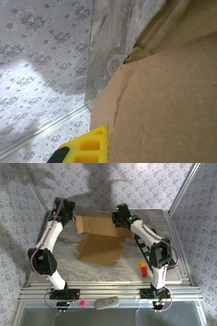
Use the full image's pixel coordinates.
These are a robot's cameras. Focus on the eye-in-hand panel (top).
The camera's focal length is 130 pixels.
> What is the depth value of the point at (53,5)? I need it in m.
0.30 meters
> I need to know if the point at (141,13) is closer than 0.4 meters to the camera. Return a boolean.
true
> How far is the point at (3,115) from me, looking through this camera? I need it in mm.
433 millimeters
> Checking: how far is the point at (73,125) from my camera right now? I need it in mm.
724 millimeters
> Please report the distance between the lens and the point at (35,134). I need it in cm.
64 centimeters
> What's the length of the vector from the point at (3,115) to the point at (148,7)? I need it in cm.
53 centimeters
